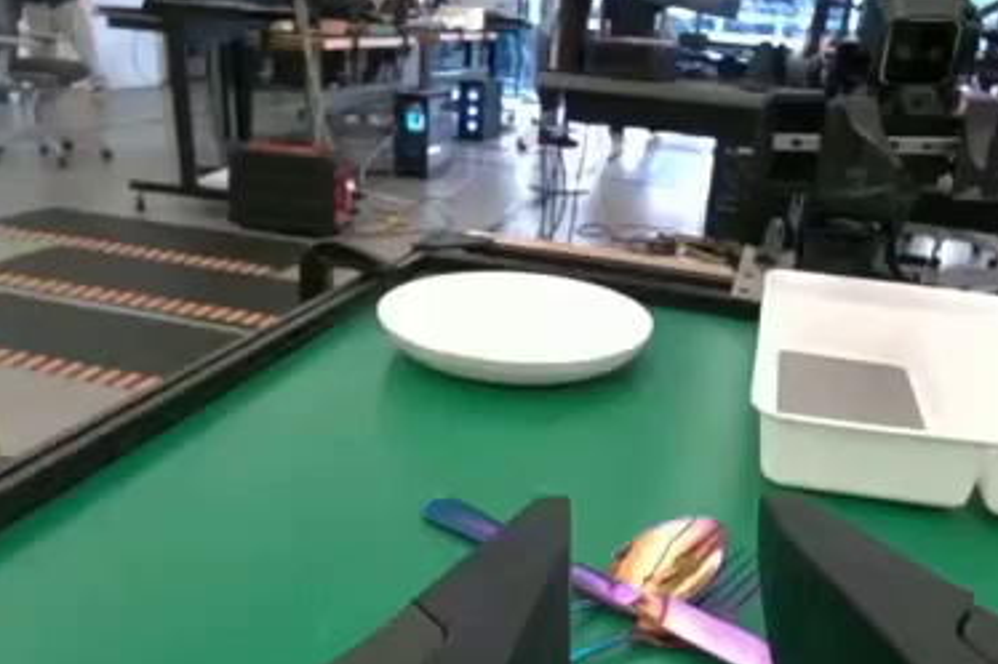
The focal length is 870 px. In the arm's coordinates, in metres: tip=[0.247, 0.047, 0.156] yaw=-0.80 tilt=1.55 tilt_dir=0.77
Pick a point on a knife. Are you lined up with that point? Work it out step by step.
Knife: pixel (687, 622)
Spot straight below the gripper: below the picture
Error right in the picture: about 0.036 m
Error up in the picture: about 0.201 m
Picture right, in the arm's axes = (cos(yaw), sin(yaw)) = (cos(-0.80), sin(-0.80)) = (0.697, -0.717)
Picture up, in the arm's axes = (-sin(yaw), cos(yaw)) = (0.717, 0.697)
Move = error right * picture right + error up * picture up = 0.036 * (0.697, -0.717) + 0.201 * (0.717, 0.697) = (0.169, 0.114) m
New position = tip + move = (0.247, 0.047) + (0.169, 0.114) = (0.416, 0.161) m
Distance to move = sqrt(0.169^2 + 0.114^2) = 0.204 m
Lined up (within 0.02 m)? 0.204 >= 0.02, so no
